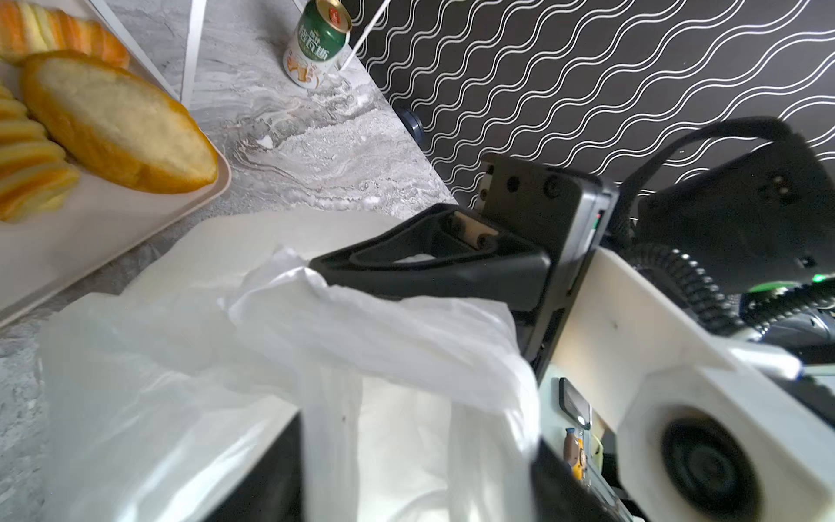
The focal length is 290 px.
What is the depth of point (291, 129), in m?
0.437
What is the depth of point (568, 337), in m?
0.124
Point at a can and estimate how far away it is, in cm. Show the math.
Pixel: (323, 28)
Opposite edges: (295, 32), (338, 51)
Size in pixels = √((338 − 295)² + (51 − 32)²) = 47 px
Real size ≈ 6.2 cm
Depth = focal length × real size / size in pixels = 290 × 6.2 / 47 = 38.3 cm
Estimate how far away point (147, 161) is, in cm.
27.1
